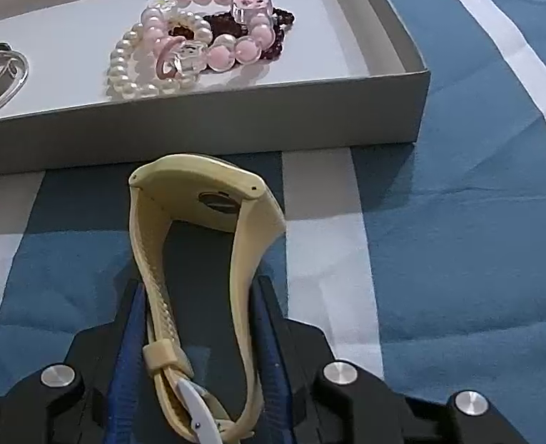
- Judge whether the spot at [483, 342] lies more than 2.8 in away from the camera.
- Yes
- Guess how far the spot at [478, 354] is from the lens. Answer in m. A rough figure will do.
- Maybe 0.12 m.
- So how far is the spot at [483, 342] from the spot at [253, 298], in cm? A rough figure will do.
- approx 8 cm
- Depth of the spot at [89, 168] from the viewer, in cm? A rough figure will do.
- Depth: 17 cm.
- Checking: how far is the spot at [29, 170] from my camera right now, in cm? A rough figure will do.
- The spot at [29, 170] sits about 17 cm away.
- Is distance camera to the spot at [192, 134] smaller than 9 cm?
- No
